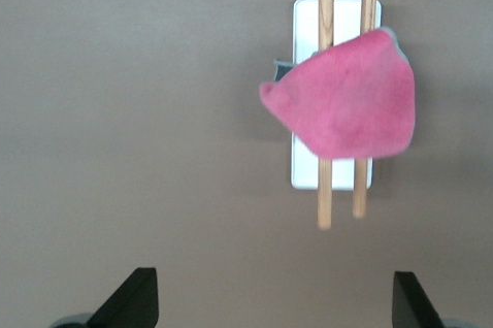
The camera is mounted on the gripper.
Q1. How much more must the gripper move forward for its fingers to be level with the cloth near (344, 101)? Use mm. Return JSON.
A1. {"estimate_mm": 224}

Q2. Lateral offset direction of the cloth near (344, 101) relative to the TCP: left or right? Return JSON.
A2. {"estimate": "right"}

